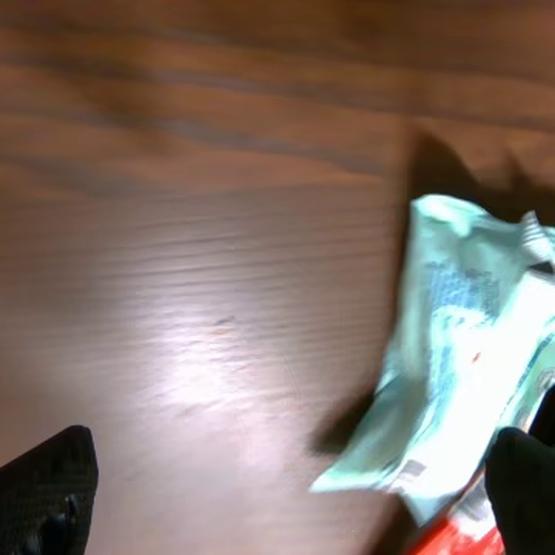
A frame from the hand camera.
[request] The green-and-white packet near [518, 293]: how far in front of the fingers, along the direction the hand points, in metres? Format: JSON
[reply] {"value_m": 0.06}
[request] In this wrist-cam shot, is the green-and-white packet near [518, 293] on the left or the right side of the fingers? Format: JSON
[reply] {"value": "right"}
